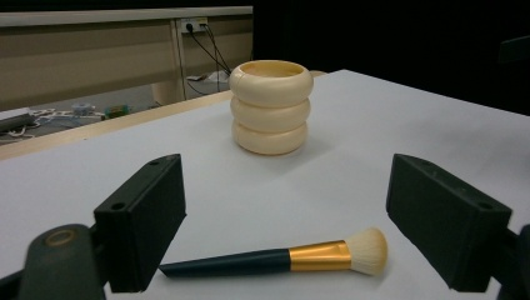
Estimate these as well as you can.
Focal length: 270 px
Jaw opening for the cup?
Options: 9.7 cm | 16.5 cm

9.7 cm

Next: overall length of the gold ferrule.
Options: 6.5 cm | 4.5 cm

4.5 cm

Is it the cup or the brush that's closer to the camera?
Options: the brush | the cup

the brush

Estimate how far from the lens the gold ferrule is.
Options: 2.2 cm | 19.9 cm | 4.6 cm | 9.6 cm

19.9 cm

